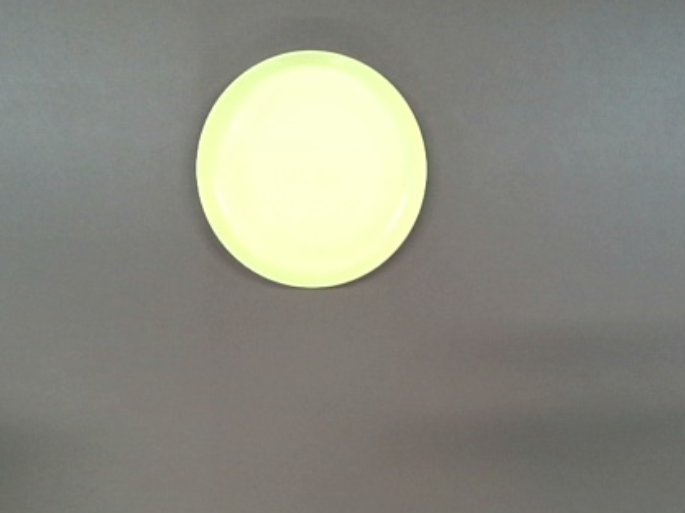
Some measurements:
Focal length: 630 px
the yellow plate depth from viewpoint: 20.2 in
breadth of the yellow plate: 7.2 in
